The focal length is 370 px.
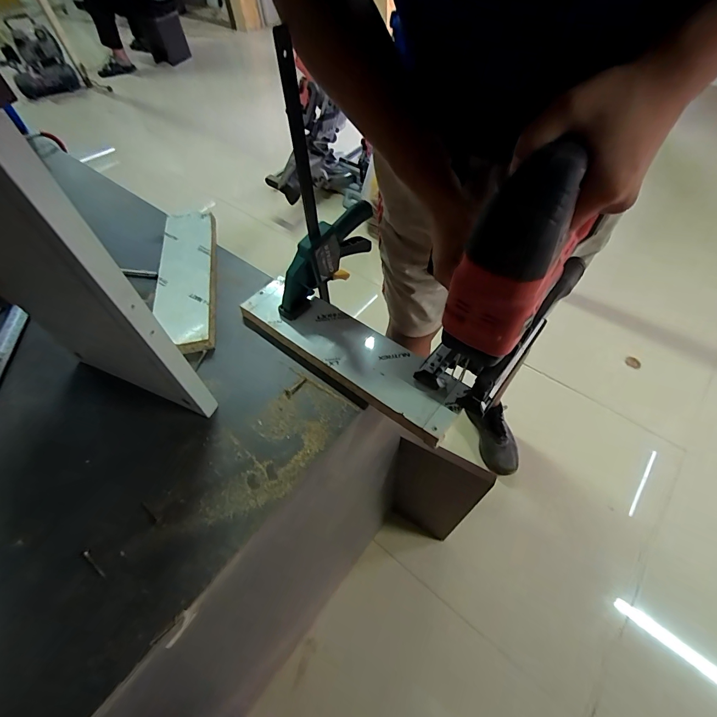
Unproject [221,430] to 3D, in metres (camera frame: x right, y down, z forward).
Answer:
(-0.148, 0.077, 0.398)

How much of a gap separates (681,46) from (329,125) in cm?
186.8

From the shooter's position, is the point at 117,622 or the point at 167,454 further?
the point at 167,454

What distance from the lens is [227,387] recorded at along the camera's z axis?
1.417 ft

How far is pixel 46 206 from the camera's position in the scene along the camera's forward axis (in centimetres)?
20.5

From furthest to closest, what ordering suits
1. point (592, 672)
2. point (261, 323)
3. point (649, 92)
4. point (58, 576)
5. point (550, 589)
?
point (550, 589)
point (592, 672)
point (261, 323)
point (58, 576)
point (649, 92)

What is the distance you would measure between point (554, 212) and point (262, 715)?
117.4cm

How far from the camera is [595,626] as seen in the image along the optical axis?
38.37 inches

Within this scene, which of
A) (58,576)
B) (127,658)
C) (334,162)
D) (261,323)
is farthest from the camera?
(334,162)

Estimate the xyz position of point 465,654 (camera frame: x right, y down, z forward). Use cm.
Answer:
(28.2, 78.1, 97.6)

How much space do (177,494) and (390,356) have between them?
0.258 metres

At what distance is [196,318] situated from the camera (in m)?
0.461

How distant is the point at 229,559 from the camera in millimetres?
322

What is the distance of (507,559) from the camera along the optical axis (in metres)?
1.113

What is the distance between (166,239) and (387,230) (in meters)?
0.345

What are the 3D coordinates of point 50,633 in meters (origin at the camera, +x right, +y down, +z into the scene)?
(-0.253, 0.226, 0.303)

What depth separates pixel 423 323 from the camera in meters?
0.742

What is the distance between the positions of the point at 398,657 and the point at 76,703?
92.0 cm

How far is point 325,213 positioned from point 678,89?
1.883 meters

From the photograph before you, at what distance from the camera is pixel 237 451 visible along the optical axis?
381 millimetres

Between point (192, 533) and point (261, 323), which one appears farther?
point (261, 323)

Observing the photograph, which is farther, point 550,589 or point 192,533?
point 550,589

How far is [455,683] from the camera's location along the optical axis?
938 millimetres
